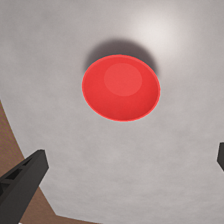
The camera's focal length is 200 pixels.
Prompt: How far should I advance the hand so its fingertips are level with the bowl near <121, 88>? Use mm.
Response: 237 mm

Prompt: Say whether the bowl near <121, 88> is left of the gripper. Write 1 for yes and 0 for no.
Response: 1

